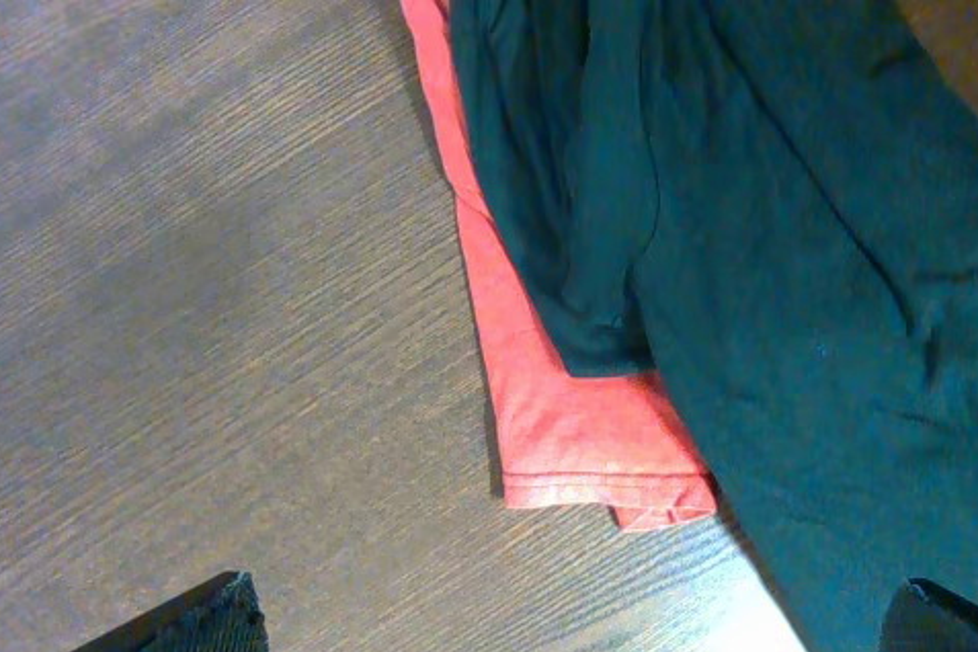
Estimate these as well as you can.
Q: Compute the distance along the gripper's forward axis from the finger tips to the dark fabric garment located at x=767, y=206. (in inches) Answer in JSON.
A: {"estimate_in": 8.7}
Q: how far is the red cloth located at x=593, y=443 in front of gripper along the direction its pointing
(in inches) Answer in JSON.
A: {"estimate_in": 7.3}
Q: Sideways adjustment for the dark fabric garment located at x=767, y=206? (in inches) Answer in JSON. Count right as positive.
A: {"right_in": 3.3}
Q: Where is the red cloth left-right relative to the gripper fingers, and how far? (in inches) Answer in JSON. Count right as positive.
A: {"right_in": 0.3}
